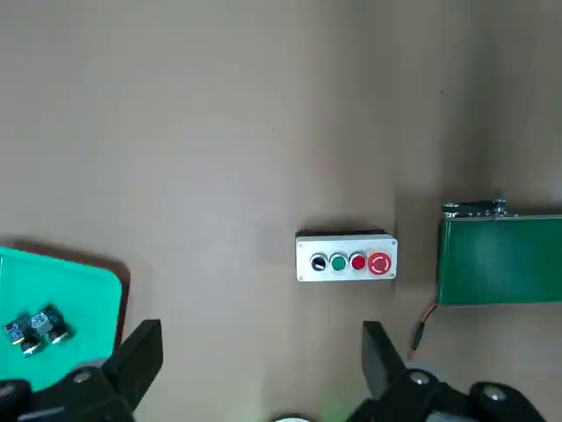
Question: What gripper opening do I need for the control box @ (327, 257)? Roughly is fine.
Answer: 8 centimetres

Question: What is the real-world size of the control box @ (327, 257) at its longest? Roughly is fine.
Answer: 17 centimetres

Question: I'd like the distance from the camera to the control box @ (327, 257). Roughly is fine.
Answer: 58 centimetres

